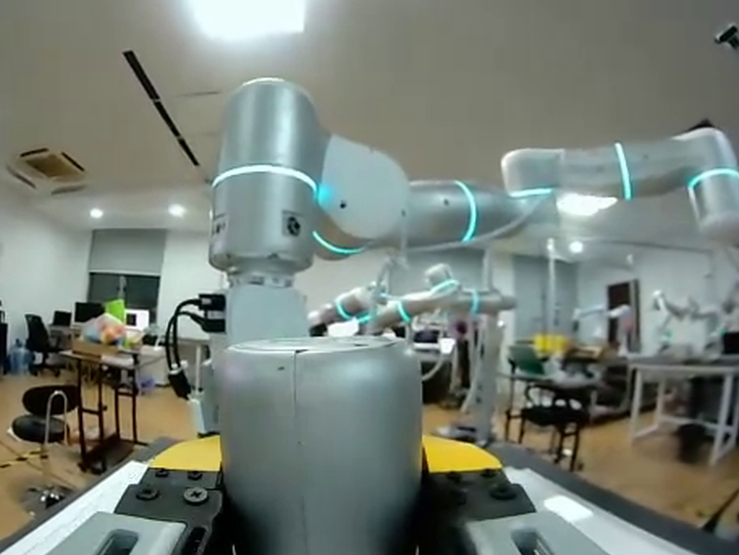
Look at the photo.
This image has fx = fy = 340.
Query: distance the spot at (548, 251) and the probe located at (325, 489)
A rough figure will do.
Result: That's roughly 5.4 metres.
Query: Camera-to-spot at (484, 46) range? A rough figure will do.
Result: Depth: 1.7 metres.
Query: Distance of the spot at (244, 65) from the lens? A rough figure will do.
Result: Estimated at 1.8 metres.
Query: How far away does the spot at (253, 146) sit from the point where this was shot? A rough figure will do.
Result: Approximately 0.3 metres.
Query: The spot at (67, 191) is it farther from camera than the probe located at (325, 489)?
Result: Yes
Query: The spot at (429, 416) is how far from the camera? A rough figure will do.
Result: About 3.7 metres from the camera.
Query: Which is closer: the spot at (548, 251), the spot at (233, 230)?
Result: Should be the spot at (233, 230).
